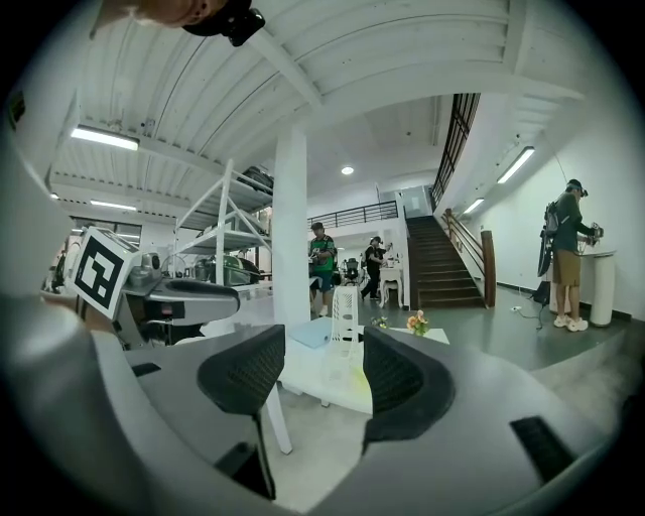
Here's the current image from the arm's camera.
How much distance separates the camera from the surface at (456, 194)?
286.8 cm.

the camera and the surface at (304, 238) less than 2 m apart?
Yes.

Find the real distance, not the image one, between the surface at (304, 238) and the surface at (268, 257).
595.6 cm.

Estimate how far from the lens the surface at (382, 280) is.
286.4 cm.

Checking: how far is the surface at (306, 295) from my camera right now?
134.6 cm.

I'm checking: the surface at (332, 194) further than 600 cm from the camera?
Yes.

